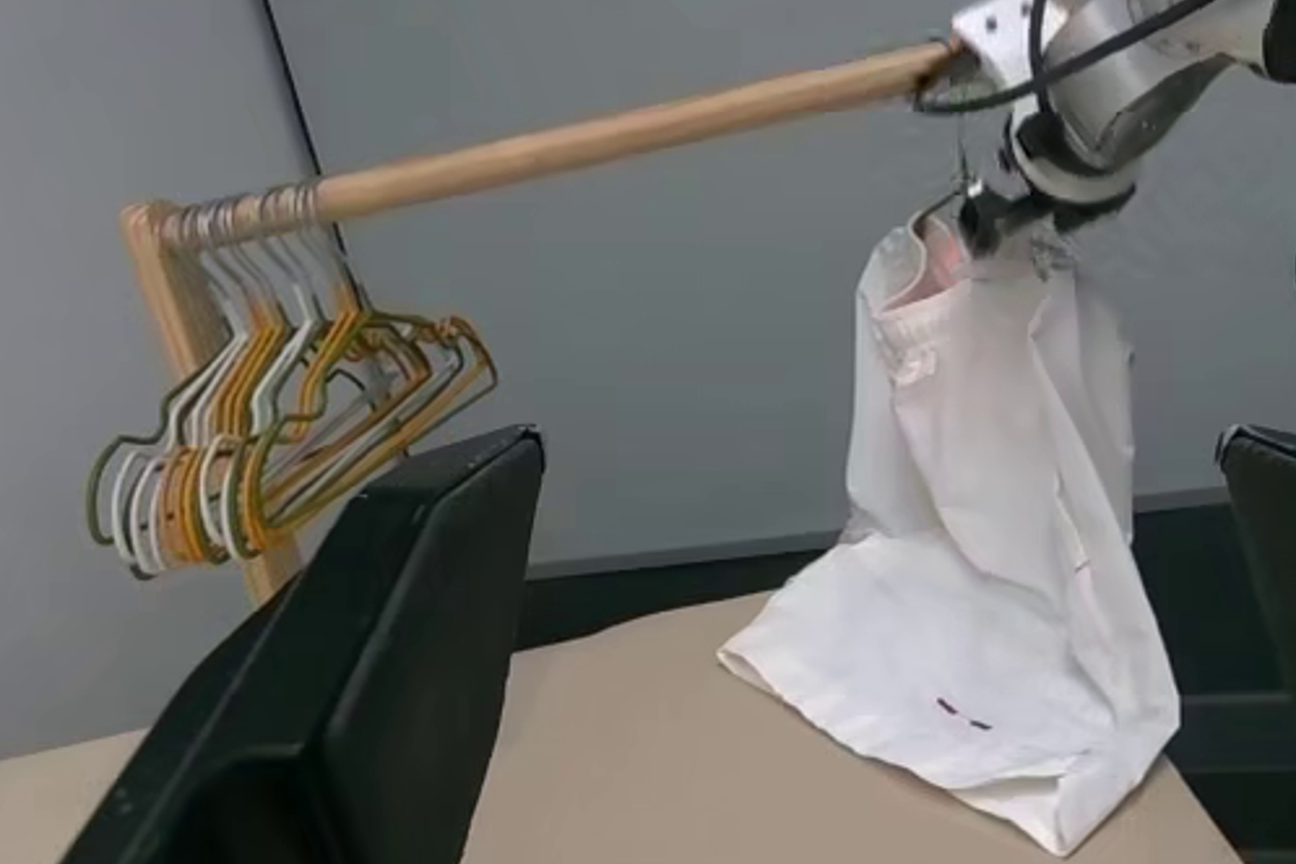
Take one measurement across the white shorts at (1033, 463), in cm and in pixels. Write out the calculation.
True span ~ 25.0 cm
Edges: (916, 774), (1098, 294)
Span in the image = sqrt((1098 - 916)**2 + (774 - 294)**2) = 513 px
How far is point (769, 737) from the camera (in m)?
0.501
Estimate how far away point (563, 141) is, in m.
0.625
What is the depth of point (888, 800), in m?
0.436
